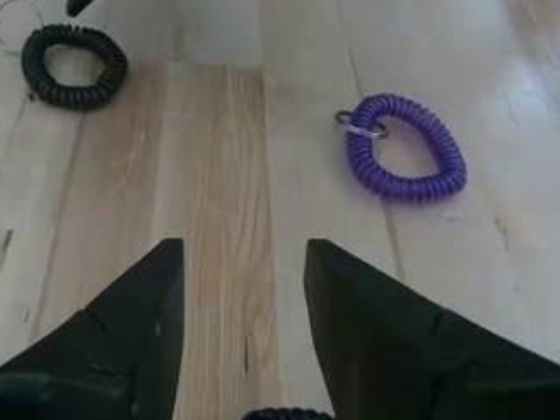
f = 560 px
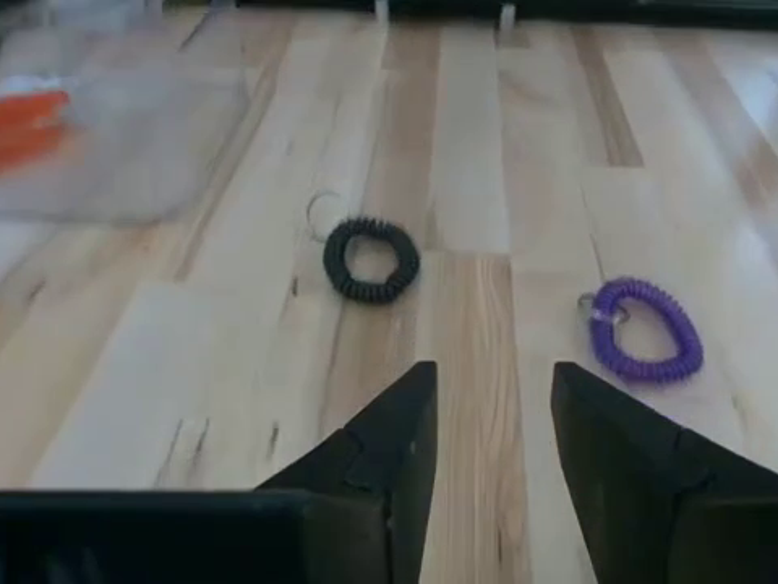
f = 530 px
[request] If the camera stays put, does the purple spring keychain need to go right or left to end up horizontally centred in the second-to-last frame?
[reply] Left.
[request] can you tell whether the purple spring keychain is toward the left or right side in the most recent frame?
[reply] Right.
